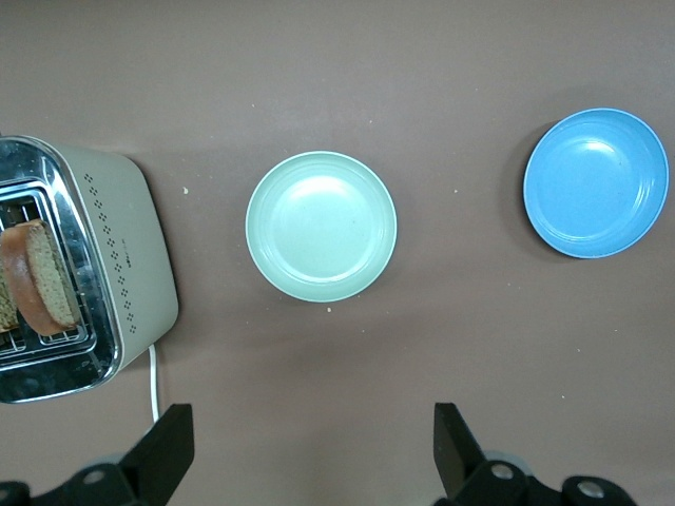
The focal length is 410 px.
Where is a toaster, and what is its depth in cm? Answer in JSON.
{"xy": [117, 265], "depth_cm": 41.3}
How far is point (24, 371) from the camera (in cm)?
39.0
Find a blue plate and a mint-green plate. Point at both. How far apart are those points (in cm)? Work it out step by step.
Blue plate: at (596, 182), depth: about 55.0 cm
Mint-green plate: at (322, 226), depth: about 55.5 cm
Difference across the image: about 37.7 cm
Depth difference = 55.5 - 55.0 = 0.5 cm
Straight-line distance = sqrt(difference across the image^2 + depth difference^2) = sqrt(37.7^2 + 0.5^2) = 37.7 cm
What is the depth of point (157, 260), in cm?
51.2
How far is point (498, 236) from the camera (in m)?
0.57
